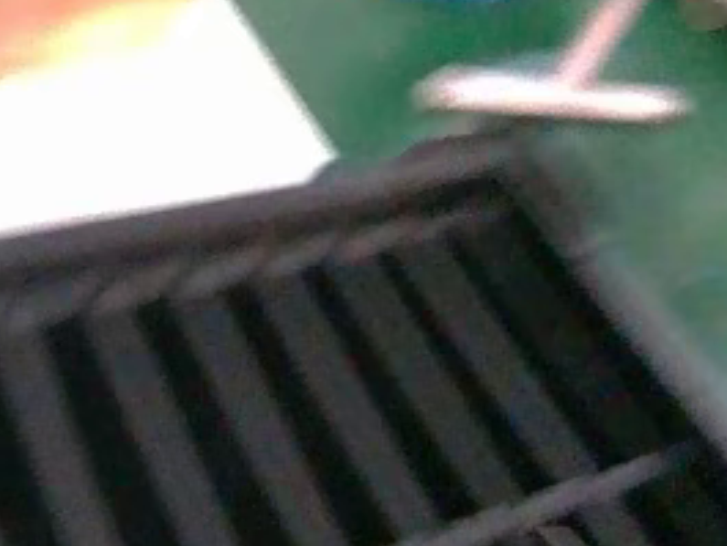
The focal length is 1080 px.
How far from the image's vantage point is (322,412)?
1.390 ft

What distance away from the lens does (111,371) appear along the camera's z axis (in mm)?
401

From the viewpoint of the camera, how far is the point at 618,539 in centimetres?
43.0

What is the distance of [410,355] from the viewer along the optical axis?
0.460 meters

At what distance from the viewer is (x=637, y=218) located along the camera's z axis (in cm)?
194.8

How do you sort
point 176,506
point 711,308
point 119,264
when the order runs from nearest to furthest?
point 176,506
point 119,264
point 711,308

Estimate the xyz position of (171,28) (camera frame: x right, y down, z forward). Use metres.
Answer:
(-0.129, -0.165, 0.710)

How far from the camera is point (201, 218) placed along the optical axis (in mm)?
448

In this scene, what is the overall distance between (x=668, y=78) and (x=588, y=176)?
0.428m

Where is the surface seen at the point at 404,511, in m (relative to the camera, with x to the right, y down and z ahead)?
(0.013, 0.083, 0.402)

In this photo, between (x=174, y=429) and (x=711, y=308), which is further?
(x=711, y=308)

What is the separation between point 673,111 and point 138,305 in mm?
1888

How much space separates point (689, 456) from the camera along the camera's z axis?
0.459m

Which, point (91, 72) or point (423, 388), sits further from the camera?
point (91, 72)

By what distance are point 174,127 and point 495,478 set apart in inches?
14.03

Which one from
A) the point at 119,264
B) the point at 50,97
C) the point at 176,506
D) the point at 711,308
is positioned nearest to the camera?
the point at 176,506

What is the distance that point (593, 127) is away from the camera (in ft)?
6.832

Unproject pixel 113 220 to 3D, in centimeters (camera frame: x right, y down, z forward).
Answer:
(-10.1, -2.1, 42.9)

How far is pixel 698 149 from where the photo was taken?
2142 millimetres

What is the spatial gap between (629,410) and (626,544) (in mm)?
63

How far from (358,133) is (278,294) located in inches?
57.06

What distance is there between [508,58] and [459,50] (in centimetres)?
10.2

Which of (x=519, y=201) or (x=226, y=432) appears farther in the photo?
(x=519, y=201)
